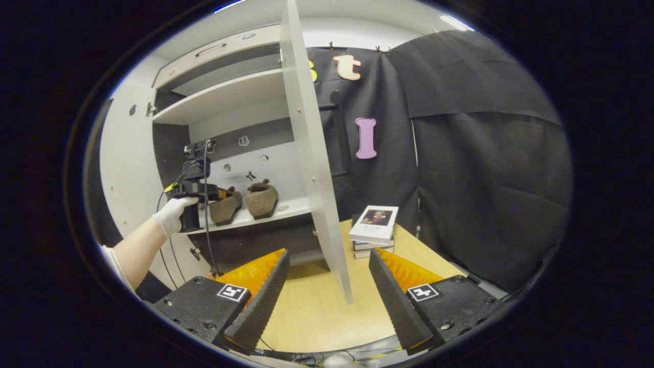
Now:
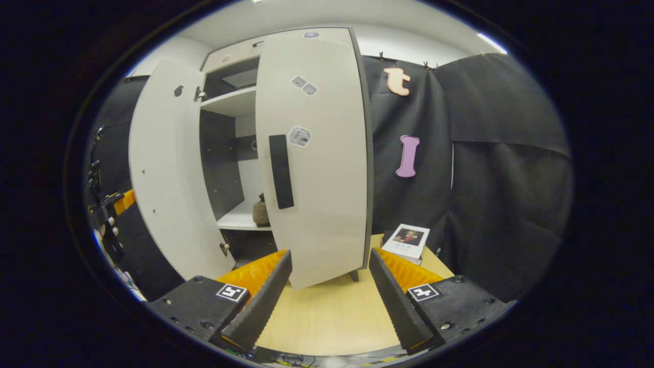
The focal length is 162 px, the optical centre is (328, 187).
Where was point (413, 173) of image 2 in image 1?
[374, 153]
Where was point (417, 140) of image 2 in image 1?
[373, 121]
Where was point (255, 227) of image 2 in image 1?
[215, 226]
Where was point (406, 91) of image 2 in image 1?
[357, 75]
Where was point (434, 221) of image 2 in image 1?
[405, 199]
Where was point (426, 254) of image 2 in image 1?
[400, 234]
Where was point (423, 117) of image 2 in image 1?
[378, 98]
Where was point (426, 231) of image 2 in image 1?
[394, 209]
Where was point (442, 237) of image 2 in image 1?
[418, 214]
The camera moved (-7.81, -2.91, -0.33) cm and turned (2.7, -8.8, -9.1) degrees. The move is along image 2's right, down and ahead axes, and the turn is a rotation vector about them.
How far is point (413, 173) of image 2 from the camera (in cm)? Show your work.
Match in image 1: (374, 153)
Lens distortion: too large to triangulate
Depth by eye ≈ 93.0 cm
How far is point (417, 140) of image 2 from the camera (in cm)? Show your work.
Match in image 1: (373, 121)
Lens distortion: too large to triangulate
Depth by eye ≈ 87.9 cm
